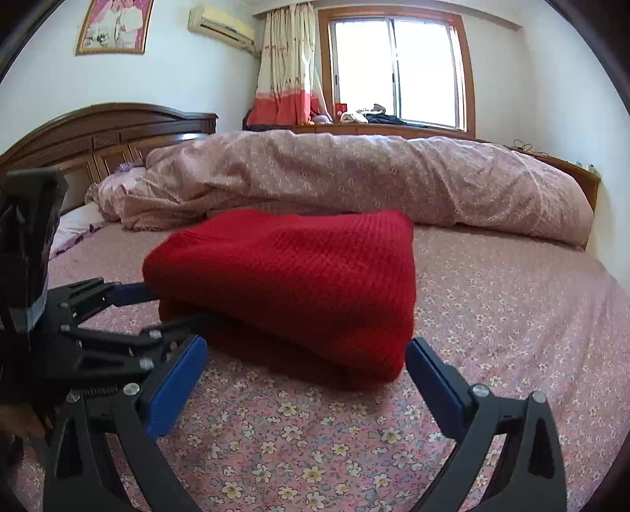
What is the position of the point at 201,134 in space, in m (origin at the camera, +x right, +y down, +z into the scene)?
(-0.868, -1.139, 1.665)

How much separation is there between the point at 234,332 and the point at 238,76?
2677 millimetres

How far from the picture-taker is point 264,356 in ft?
0.618

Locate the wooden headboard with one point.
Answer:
(106, 134)

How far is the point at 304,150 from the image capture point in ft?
1.307

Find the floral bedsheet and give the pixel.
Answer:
(512,315)

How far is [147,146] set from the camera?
116.6 cm

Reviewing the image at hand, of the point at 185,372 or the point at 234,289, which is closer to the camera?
the point at 185,372

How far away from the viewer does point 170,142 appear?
137.1cm

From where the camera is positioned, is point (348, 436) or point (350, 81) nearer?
point (348, 436)

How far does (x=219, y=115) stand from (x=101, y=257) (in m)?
2.017

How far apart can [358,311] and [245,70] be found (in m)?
2.849

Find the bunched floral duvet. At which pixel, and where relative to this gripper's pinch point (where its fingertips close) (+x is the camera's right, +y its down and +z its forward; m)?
[354,177], offset (0.086, -0.195, 0.261)

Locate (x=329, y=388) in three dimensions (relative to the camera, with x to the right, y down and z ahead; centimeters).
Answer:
(1.8, 8.5, 15.7)

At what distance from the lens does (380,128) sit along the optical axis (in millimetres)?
1768

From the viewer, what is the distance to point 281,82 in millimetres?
1946

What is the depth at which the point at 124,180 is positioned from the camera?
0.675 m

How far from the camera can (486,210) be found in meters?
0.351

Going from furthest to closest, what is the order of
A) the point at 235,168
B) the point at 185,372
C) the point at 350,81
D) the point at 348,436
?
the point at 350,81, the point at 235,168, the point at 348,436, the point at 185,372

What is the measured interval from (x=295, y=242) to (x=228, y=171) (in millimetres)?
346
